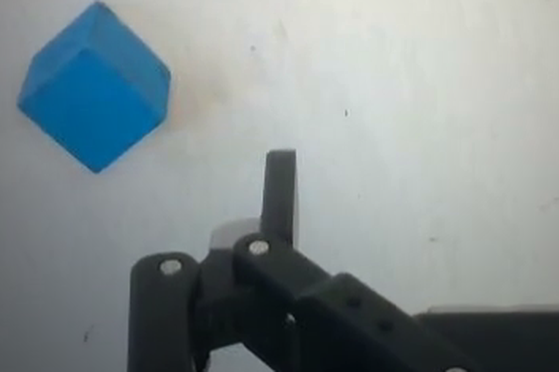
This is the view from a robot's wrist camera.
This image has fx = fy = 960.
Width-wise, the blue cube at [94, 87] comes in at seven centimetres.
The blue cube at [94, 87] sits forty-five centimetres from the camera.
